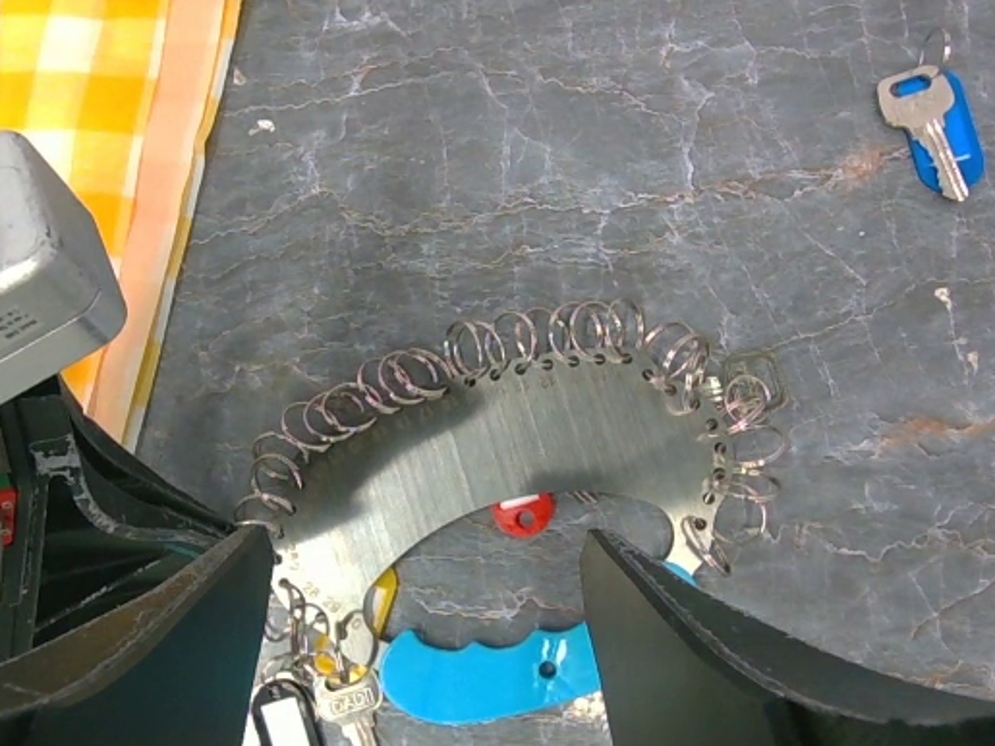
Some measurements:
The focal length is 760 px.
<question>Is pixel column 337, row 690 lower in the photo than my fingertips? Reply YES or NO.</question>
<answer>YES.</answer>
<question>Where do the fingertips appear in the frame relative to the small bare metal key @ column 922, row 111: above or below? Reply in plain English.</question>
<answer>The fingertips appear below the small bare metal key @ column 922, row 111 in the frame.</answer>
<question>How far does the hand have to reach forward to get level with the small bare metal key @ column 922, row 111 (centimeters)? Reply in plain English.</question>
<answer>The along-axis distance from the fingertips to the small bare metal key @ column 922, row 111 works out to 19 centimeters.</answer>
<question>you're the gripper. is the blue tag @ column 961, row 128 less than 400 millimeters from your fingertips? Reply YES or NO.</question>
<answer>YES.</answer>
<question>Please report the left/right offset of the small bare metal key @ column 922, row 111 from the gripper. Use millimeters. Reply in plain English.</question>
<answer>The left-right offset of the small bare metal key @ column 922, row 111 with respect to the end effector is 182 millimeters to the right.</answer>
